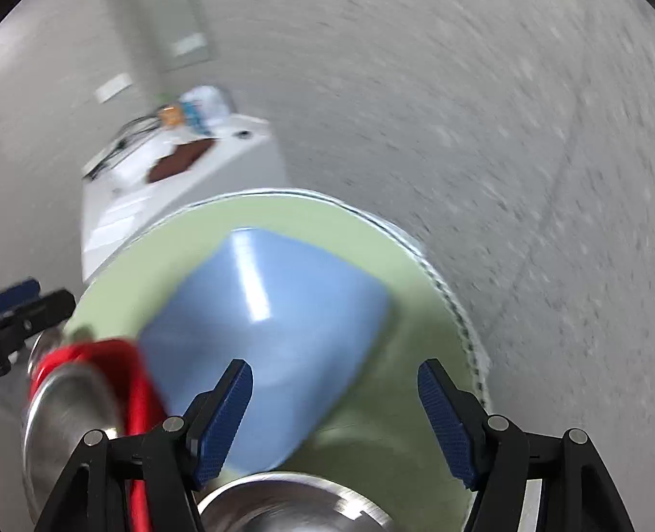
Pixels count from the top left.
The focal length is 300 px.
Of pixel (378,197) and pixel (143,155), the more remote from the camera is pixel (143,155).
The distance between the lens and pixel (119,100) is 108.9 cm.
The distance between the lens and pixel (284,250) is 25.9 cm.
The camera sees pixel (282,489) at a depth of 13.2 cm.
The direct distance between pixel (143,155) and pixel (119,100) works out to 55.5 cm.
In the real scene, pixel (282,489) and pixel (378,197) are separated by 53.1 cm, point to point.
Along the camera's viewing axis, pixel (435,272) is 27.4 cm out.
